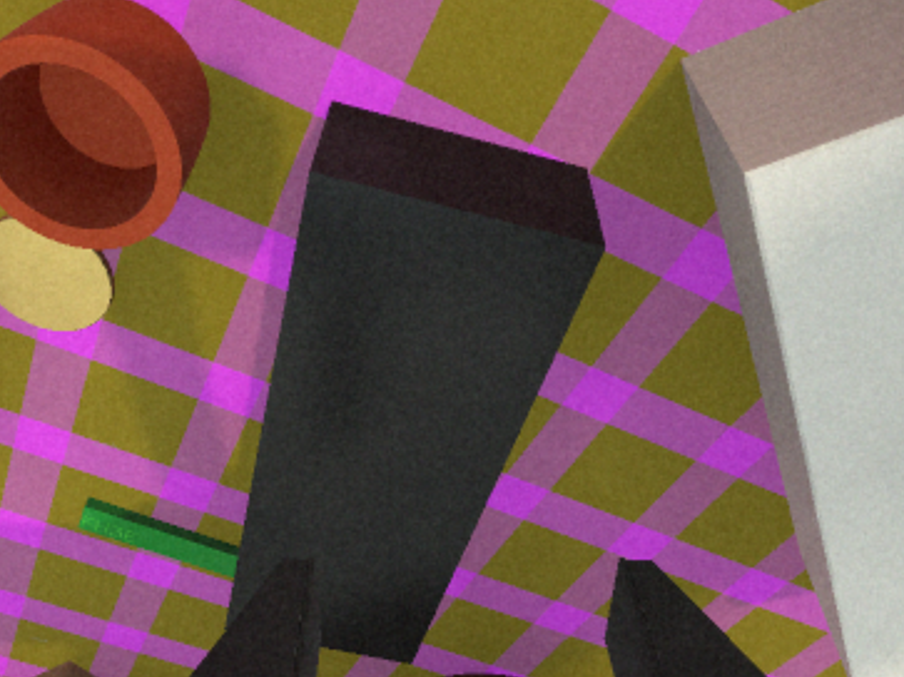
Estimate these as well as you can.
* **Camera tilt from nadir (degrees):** 36
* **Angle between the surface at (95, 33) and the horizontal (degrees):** 89
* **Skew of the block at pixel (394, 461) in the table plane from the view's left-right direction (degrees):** 74
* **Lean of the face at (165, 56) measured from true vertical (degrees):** 3
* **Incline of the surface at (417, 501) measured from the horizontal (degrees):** 0
